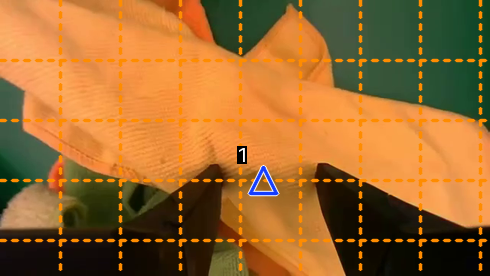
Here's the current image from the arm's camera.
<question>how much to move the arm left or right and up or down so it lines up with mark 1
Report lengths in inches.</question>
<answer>0.1 to the left / 0.1 down</answer>
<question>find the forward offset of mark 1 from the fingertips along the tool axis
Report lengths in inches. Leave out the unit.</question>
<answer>0.2</answer>
